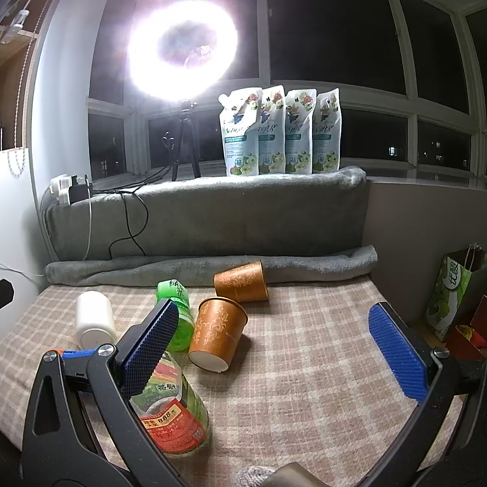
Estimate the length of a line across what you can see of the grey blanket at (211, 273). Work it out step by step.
True span ≈ 5.6 cm
Edges: (211, 256), (212, 284)
Apparent span = √((212 - 211)² + (284 - 256)²) = 28 px
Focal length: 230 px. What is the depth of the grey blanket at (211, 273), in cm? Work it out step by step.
Distance = focal length × true span / apparent span = 230 × 5.6 / 28 = 46.0 cm
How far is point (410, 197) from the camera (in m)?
0.461
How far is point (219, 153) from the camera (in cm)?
116.7
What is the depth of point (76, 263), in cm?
42.3
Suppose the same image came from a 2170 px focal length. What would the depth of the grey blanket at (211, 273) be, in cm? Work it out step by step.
Distance = focal length × true span / apparent span = 2170 × 5.6 / 28 = 434.0 cm
